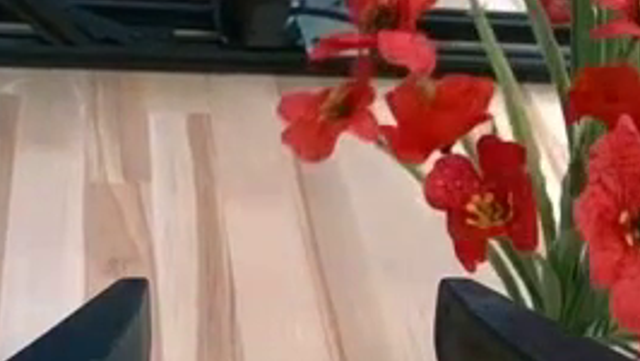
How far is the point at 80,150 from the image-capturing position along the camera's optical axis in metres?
0.50

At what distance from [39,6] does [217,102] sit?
0.459ft

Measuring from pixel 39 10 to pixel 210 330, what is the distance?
10.06 inches

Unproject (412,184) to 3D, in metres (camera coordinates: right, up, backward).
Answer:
(0.061, -0.002, -0.541)

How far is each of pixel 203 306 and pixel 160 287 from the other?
2.7 centimetres

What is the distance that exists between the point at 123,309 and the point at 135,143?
435mm

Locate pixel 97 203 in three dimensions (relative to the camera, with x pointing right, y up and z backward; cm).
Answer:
(-13.8, -1.4, -46.8)

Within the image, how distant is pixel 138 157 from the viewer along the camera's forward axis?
19.83 inches

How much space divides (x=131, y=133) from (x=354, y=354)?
211 mm

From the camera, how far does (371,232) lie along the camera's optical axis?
50.2 cm

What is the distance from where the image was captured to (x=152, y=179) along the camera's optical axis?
0.49m

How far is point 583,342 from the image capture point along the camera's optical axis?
0.09 metres

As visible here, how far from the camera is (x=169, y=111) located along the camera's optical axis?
0.54 meters

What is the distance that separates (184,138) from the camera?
1.724ft

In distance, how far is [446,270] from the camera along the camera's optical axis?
1.620 ft

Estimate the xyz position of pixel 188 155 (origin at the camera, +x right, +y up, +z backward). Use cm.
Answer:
(-8.9, 1.7, -51.6)

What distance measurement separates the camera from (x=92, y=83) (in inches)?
21.45
